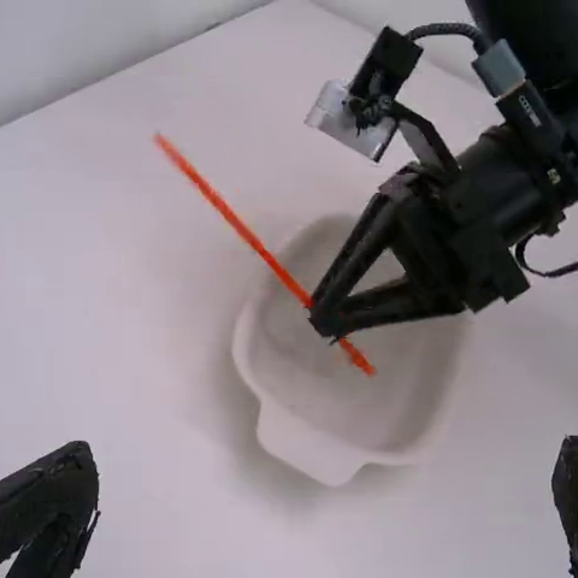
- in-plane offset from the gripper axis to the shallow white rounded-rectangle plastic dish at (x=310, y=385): left 1.0 centimetres, down 12.4 centimetres
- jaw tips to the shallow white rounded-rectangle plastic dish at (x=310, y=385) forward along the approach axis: 18.9 centimetres
